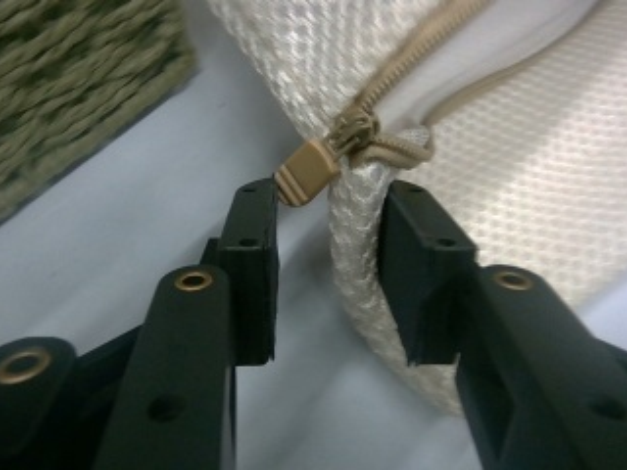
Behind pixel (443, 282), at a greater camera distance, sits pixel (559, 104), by 6.2 centimeters.
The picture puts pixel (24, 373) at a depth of 5.3 centimeters.
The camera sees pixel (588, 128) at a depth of 13.3 centimeters.
